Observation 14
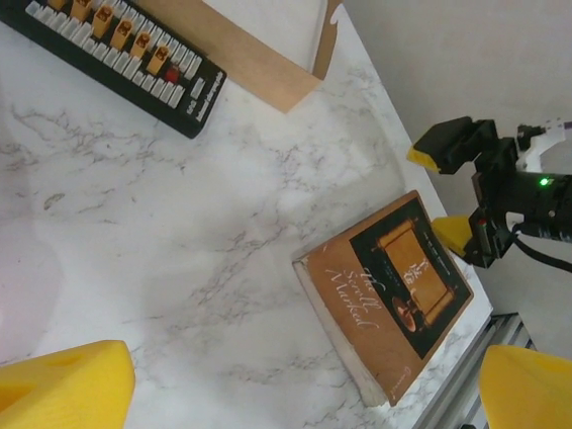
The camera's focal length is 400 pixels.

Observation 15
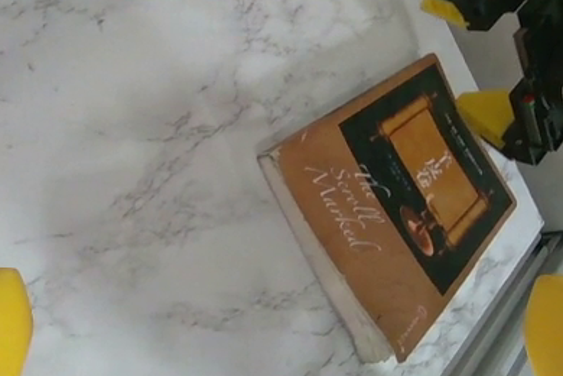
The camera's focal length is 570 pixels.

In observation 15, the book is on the right.
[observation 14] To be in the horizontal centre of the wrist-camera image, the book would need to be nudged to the left.
